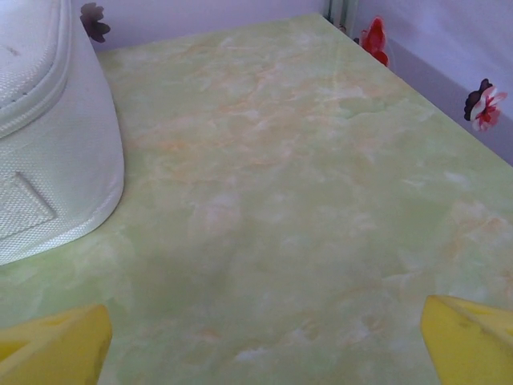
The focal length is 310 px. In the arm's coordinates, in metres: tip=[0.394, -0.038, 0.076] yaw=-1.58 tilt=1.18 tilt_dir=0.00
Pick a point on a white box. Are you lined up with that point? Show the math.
White box: pixel (48, 144)
Where the gripper would land if lowered vertically: (270, 371)
Gap right in the image ≈ -0.099 m
Gap up in the image ≈ 0.080 m
Image right, in the arm's axes = (cos(yaw), sin(yaw)) = (cos(-1.58), sin(-1.58)) = (-0.009, -1.000)
Image up, in the arm's axes = (-sin(yaw), cos(yaw)) = (1.000, -0.009)
Move = gap right × image right + gap up × image up = -0.099 × (-0.009, -1.000) + 0.080 × (1.000, -0.009) = (0.081, 0.098) m
Target = tip + move = (0.394, -0.038) + (0.081, 0.098) = (0.475, 0.060) m
Distance to move = √(0.081² + 0.098²) = 0.127 m
Lined up (within 0.02 m)? 0.127 ≥ 0.02, so no
